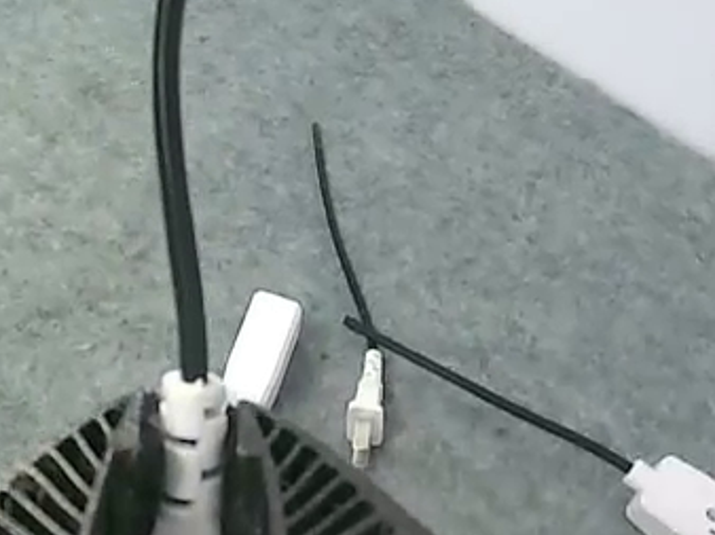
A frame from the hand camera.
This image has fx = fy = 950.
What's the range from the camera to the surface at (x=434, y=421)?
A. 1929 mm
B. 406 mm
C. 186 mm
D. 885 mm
B.

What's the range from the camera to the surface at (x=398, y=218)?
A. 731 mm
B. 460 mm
B.

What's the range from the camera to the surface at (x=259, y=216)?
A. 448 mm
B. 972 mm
A.

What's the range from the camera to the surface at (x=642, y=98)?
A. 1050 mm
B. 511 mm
B.

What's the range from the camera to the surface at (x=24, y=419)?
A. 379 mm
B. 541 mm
A.

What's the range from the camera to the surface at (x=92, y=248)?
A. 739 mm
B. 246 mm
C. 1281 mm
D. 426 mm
D.

